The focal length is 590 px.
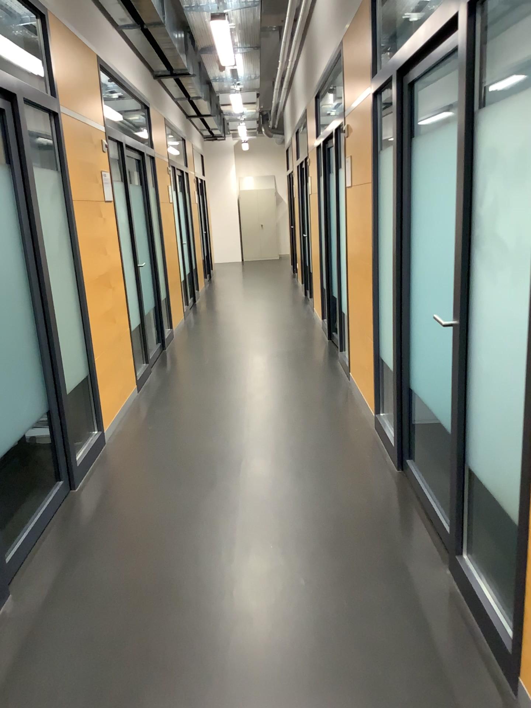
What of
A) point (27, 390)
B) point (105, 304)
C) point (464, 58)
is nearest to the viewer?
point (464, 58)

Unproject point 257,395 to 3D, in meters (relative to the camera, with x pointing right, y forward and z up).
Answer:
(-0.06, 4.68, -0.39)

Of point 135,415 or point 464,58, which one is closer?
point 464,58

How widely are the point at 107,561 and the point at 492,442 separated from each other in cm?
170

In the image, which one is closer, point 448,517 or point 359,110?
point 448,517

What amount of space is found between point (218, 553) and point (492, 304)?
5.17 ft

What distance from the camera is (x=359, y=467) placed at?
3.34 meters

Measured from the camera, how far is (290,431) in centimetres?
393

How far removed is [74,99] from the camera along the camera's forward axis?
3.51 meters

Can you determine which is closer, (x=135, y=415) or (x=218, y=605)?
(x=218, y=605)

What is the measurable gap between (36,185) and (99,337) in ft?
3.71

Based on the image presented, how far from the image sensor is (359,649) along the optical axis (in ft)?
6.53

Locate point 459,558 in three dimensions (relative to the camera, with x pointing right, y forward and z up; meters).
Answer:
(0.79, 2.37, -0.86)

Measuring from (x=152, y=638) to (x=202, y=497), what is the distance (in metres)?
1.03

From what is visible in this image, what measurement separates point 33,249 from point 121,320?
1.59 meters

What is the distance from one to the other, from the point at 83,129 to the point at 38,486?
2.15 metres

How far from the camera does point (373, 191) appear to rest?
3.47 meters

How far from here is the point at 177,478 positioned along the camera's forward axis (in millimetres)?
3326

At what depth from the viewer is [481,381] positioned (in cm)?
196

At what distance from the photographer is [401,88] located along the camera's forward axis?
2.80 m

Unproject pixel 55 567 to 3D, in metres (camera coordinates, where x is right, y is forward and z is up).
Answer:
(-0.90, 2.54, -0.96)

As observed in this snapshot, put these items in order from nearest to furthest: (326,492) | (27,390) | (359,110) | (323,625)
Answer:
1. (323,625)
2. (27,390)
3. (326,492)
4. (359,110)

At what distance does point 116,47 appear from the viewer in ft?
15.6
